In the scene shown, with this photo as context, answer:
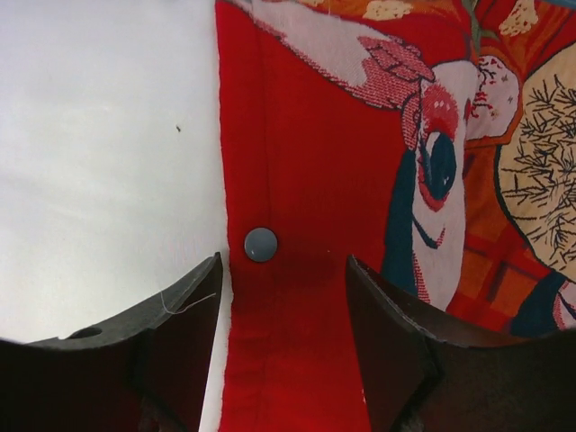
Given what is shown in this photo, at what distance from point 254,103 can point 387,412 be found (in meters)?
0.128

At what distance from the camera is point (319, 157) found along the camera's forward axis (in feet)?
0.534

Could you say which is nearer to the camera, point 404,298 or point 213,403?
point 404,298

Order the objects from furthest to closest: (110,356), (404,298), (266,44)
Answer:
(266,44), (404,298), (110,356)

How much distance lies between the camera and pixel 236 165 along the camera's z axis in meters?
0.157

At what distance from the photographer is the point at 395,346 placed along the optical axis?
3.17 inches

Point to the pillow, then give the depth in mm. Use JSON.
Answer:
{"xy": [324, 171], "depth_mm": 164}

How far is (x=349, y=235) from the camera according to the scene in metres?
0.169

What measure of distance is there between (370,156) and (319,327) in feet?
0.283

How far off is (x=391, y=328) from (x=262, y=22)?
0.462 ft

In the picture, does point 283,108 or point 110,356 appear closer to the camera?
point 110,356

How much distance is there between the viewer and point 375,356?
10.0cm

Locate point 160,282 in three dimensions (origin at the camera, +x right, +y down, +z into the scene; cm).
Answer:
(-6.0, 3.1, 16.6)

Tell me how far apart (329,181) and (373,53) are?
0.065 meters

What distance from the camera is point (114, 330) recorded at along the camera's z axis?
0.249ft

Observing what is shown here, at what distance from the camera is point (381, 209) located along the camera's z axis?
17.0 centimetres

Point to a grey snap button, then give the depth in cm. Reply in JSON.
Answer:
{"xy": [261, 244], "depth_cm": 16.2}

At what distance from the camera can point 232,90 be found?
157 millimetres

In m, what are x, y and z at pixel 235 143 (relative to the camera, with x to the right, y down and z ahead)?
(-0.023, -0.033, 0.157)

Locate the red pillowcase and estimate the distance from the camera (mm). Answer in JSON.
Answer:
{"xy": [306, 180], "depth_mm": 162}
